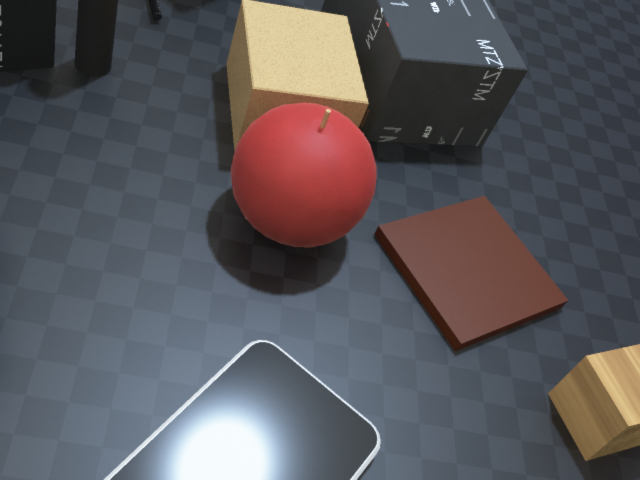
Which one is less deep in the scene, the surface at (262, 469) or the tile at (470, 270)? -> the surface at (262, 469)
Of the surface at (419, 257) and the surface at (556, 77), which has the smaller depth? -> the surface at (419, 257)
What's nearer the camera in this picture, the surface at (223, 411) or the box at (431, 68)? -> the surface at (223, 411)
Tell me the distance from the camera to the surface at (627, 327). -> 44.6 centimeters
